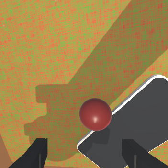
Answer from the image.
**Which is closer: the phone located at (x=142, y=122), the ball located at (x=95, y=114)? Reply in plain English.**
Between the phone located at (x=142, y=122) and the ball located at (x=95, y=114), the one more in the foreground is the ball.

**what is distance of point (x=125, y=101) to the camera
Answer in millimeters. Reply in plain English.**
The range from the camera to point (x=125, y=101) is 163 mm.

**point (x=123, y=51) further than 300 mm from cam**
nope

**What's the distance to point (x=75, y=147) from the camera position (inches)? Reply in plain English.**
Looking through the camera, point (x=75, y=147) is about 8.0 in away.

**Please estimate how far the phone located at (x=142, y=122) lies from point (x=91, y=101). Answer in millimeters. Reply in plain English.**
Point (x=91, y=101) lies at a distance from the phone located at (x=142, y=122) of about 74 mm.

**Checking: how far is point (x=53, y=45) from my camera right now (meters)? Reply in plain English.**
Point (x=53, y=45) has a depth from the camera of 0.158 m.

